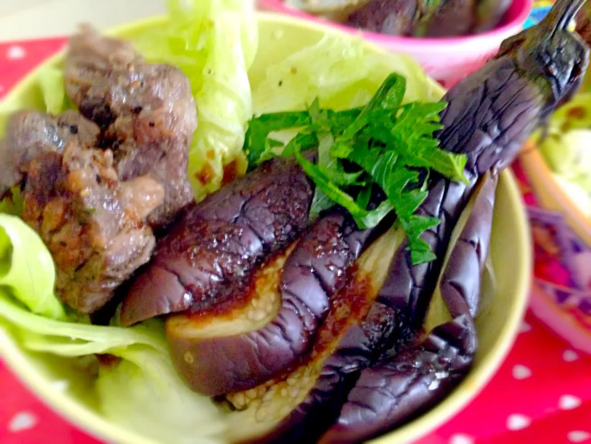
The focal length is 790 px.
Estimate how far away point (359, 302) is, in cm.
18.9
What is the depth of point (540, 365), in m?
0.227
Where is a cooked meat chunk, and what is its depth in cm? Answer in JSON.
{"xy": [136, 113], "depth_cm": 19.6}
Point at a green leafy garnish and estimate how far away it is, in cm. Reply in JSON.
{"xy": [366, 157], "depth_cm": 19.8}
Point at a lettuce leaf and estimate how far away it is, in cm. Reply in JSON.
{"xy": [335, 76], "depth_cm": 22.5}
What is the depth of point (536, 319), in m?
0.235
